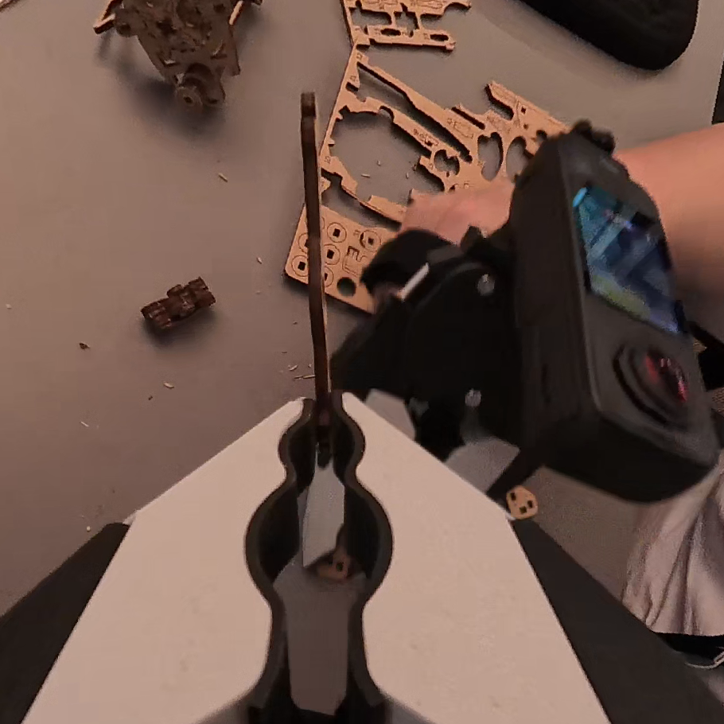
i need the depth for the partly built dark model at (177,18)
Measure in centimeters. 28.1
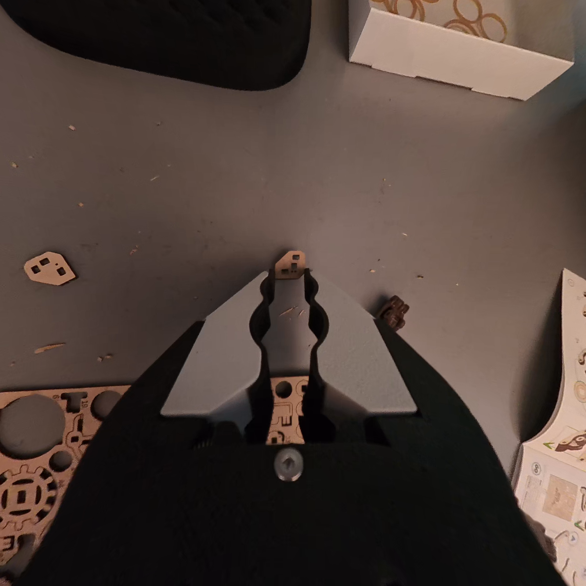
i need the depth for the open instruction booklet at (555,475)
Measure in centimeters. 18.6
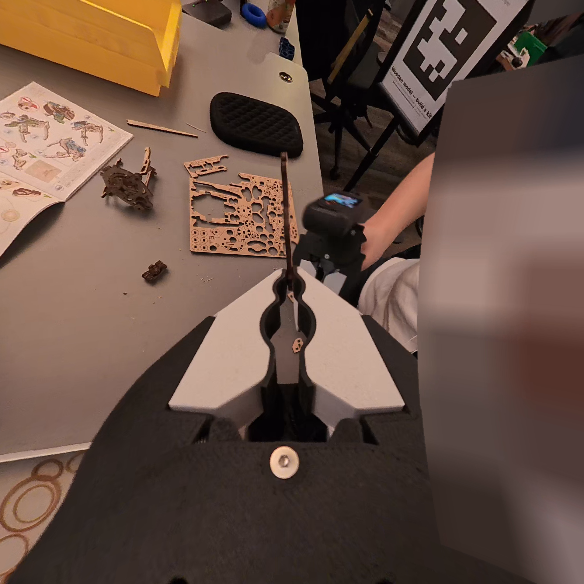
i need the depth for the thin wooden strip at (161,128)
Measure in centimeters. 40.8
